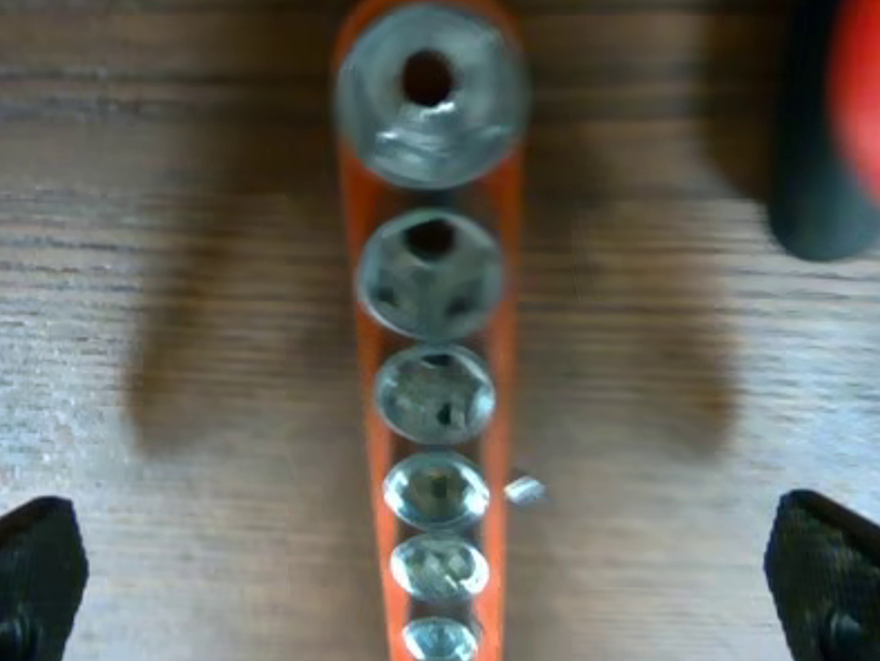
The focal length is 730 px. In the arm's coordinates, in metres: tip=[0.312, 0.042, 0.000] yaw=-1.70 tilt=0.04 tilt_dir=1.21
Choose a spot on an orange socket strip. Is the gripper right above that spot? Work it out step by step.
Orange socket strip: pixel (490, 197)
Spot straight below the gripper: (423, 532)
Gap right in the image ≈ 0.007 m
Gap up in the image ≈ 0.049 m
Image right, in the arm's axes = (cos(yaw), sin(yaw)) = (cos(-1.70), sin(-1.70)) = (-0.129, -0.992)
Image up, in the arm's axes = (-sin(yaw), cos(yaw)) = (0.992, -0.129)
Move = gap right × image right + gap up × image up = 0.007 × (-0.129, -0.992) + 0.049 × (0.992, -0.129) = (0.048, -0.013) m
New position = tip + move = (0.312, 0.042) + (0.048, -0.013) = (0.360, 0.029) m
Distance to move = √(0.048² + (-0.013)²) = 0.050 m
Lined up (within 0.02 m)? 0.050 ≥ 0.02, so no
